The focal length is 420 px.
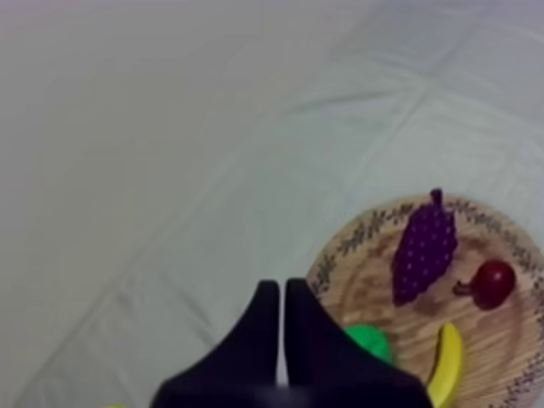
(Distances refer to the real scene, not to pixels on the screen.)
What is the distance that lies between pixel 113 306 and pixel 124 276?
0.172 ft

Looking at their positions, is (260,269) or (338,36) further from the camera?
(338,36)

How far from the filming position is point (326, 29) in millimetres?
715

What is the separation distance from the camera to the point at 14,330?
20.55 inches

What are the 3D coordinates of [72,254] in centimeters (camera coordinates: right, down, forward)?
(-28.7, 7.2, 55.2)

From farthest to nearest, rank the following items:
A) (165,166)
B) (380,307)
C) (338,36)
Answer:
(338,36)
(165,166)
(380,307)

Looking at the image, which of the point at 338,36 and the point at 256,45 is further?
the point at 338,36

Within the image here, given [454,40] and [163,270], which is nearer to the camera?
[163,270]

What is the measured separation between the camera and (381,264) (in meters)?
0.518

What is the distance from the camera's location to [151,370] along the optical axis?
0.535 meters

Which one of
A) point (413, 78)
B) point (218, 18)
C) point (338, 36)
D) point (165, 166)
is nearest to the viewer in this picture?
point (218, 18)

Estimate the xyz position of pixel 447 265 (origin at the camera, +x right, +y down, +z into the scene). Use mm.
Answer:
(210, 73, 467)

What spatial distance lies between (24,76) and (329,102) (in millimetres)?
476

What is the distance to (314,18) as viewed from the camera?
0.683 meters

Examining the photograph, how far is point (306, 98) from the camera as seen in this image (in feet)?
2.331

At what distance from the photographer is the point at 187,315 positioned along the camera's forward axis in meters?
0.565

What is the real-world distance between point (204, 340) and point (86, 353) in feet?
0.682

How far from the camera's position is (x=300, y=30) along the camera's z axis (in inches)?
26.56

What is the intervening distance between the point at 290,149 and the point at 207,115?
0.460 ft

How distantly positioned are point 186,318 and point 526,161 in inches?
21.13

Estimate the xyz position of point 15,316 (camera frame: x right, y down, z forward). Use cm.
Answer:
(-37.6, 16.4, 51.7)

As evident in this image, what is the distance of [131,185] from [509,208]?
52.7 cm

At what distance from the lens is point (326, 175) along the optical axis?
2.028 feet
